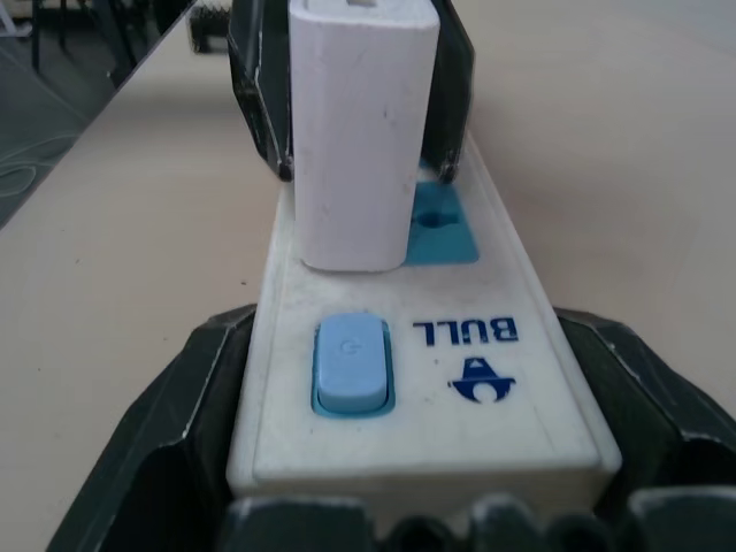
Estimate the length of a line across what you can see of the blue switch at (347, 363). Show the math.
True size ≈ 1.1 cm
Edges: (315, 366), (385, 360)
Apparent size = √((385 - 315)² + (366 - 360)²) = 70 px
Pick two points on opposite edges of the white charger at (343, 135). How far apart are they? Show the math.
True size ≈ 2.2 cm
Edges: (293, 135), (422, 135)
Apparent size = 422 - 293 = 129 px
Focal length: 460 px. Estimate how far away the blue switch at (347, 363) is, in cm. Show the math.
Distance = focal length · true size / apparent size = 460 · 1.1 / 70 = 7.2 cm
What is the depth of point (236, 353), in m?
0.08
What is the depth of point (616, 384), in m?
0.07
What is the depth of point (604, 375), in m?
0.07
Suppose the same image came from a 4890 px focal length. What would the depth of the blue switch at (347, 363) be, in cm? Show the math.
Distance = focal length · true size / apparent size = 4890 · 1.1 / 70 = 76.8 cm
